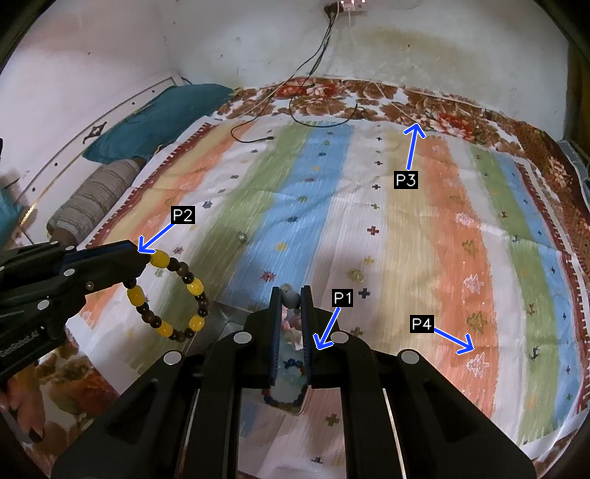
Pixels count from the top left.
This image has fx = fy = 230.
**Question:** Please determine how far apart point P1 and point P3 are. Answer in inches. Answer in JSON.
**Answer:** {"value_in": 31}

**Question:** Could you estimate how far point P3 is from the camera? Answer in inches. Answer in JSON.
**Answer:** {"value_in": 24}

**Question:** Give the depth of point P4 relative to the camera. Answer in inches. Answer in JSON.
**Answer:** {"value_in": 8}

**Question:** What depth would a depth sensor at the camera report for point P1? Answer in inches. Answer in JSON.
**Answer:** {"value_in": 3}

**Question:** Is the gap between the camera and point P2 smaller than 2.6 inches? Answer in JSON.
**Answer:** {"value": false}

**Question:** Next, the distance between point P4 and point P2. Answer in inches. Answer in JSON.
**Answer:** {"value_in": 15}

